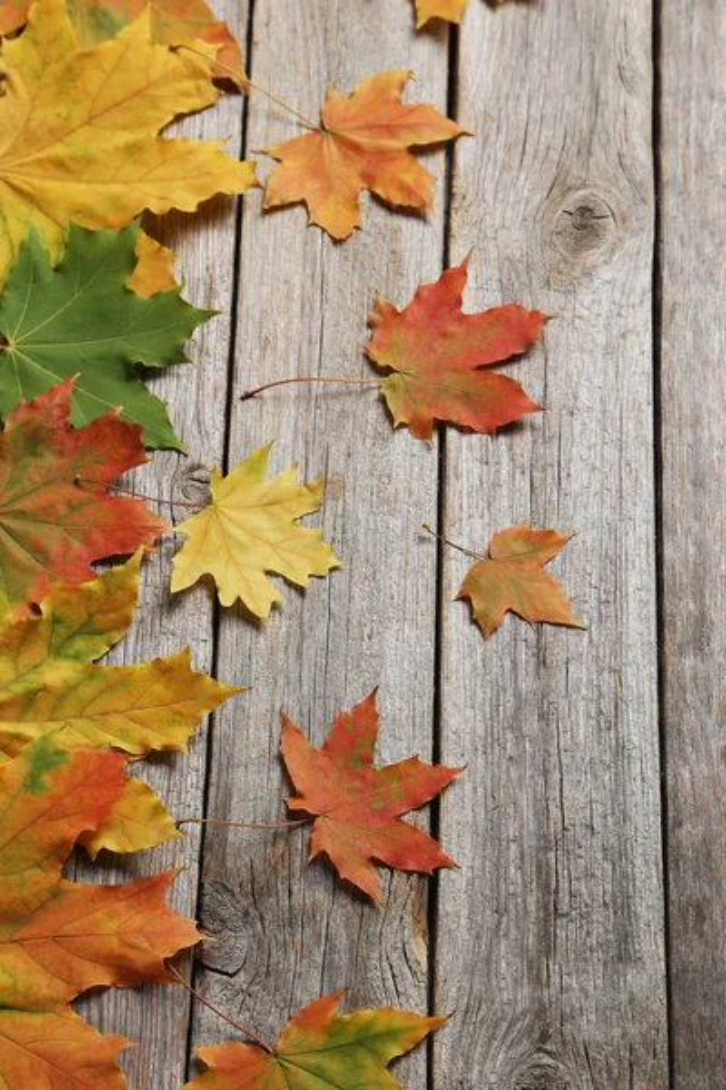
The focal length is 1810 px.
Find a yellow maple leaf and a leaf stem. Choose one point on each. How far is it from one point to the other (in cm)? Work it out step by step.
Yellow maple leaf: pixel (360, 155), depth: about 91.3 cm
Leaf stem: pixel (255, 84), depth: about 92.8 cm
Offset in the image plane: about 6.7 cm
Depth offset = 92.8 - 91.3 = 1.5 cm
Distance = sqrt(offset in the image plane^2 + depth offset^2) = sqrt(6.7^2 + 1.5^2) = 6.9 cm
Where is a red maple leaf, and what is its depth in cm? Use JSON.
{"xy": [362, 798], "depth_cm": 83.5}
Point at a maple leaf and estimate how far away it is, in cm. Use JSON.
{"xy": [320, 1050], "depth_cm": 80.1}
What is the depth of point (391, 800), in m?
0.83
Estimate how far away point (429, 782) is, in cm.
84.1
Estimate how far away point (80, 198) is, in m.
0.87
